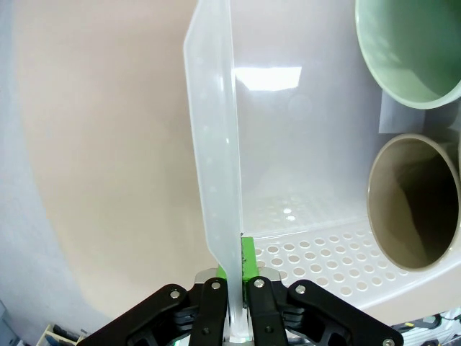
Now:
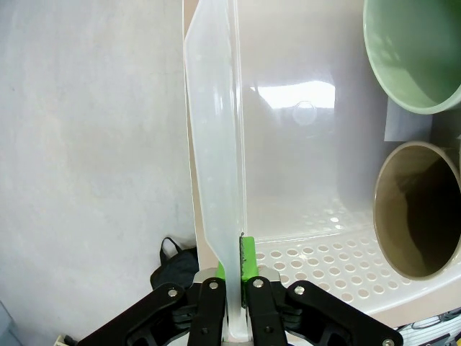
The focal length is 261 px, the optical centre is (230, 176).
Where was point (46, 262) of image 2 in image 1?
[32, 251]
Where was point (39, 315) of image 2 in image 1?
[29, 303]
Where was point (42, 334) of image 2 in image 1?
[33, 323]
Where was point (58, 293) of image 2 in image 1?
[44, 281]
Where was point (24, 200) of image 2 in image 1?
[11, 194]
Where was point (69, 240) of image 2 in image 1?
[51, 231]
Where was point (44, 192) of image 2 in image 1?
[27, 186]
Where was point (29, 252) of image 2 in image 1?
[17, 242]
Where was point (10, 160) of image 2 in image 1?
out of view
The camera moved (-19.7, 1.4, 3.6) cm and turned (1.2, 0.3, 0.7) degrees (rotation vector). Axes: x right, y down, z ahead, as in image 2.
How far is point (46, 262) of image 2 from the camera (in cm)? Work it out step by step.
Match in image 1: (32, 251)
Lens distortion: too large to triangulate
Depth ≈ 151.0 cm
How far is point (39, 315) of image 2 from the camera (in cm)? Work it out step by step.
Match in image 1: (29, 303)
Lens distortion: too large to triangulate
Depth ≈ 191.0 cm
